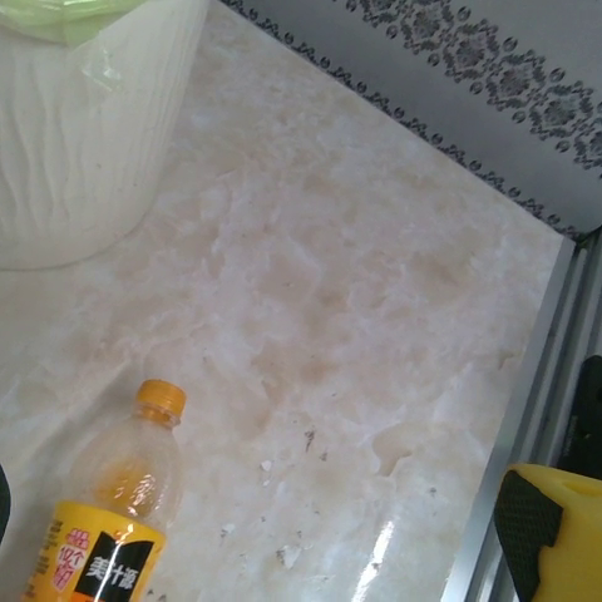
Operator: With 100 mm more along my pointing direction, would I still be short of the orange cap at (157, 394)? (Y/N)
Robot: Y
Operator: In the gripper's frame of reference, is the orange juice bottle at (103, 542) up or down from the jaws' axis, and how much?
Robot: 132 mm down
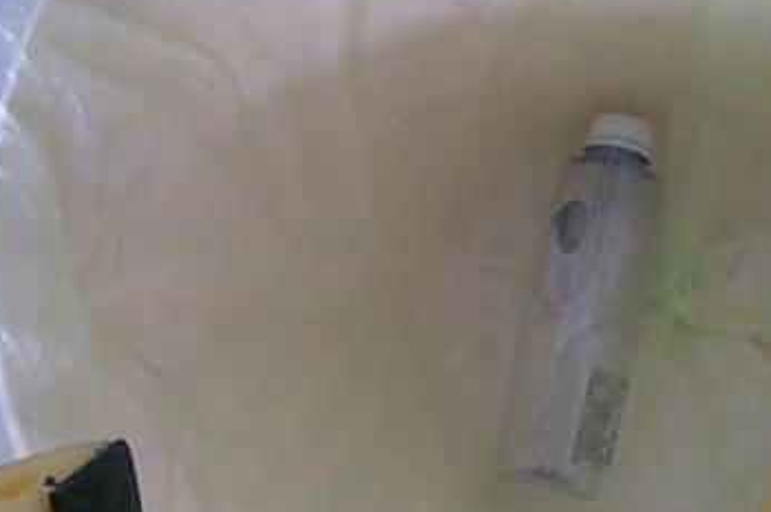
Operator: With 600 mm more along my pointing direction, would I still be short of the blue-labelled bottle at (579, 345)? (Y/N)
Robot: N
